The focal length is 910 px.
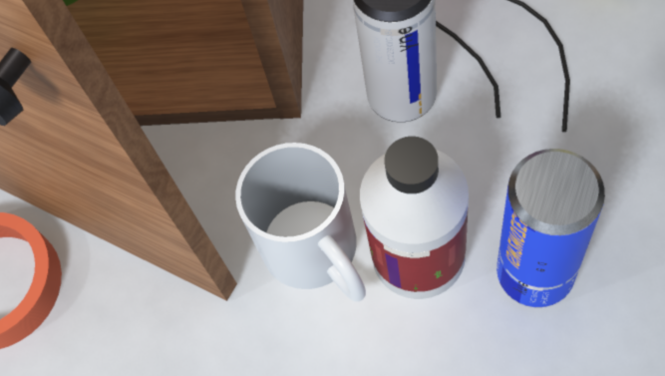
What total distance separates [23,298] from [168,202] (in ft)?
0.631

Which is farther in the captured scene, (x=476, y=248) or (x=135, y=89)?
(x=135, y=89)

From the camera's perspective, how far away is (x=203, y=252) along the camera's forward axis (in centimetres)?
56.2

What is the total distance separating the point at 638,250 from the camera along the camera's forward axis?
615 millimetres

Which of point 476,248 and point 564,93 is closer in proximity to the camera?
point 476,248

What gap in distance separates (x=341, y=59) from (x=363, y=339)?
0.225 m

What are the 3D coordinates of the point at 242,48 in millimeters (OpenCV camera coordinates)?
(-69, -108, 705)

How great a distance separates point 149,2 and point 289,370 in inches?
12.65

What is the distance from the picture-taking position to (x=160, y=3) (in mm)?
733

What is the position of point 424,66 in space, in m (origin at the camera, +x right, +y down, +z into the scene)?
(0.063, -0.083, 0.619)

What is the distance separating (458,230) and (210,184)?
0.214 metres

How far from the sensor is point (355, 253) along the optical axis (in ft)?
2.093

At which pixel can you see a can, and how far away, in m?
[397, 35], 0.575 m

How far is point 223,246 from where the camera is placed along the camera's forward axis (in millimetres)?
652

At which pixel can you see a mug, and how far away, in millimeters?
[295, 207], 654 millimeters

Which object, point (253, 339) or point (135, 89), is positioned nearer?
point (253, 339)

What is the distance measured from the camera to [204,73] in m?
0.699

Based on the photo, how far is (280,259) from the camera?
0.585 meters

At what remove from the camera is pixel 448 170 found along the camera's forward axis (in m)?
0.530
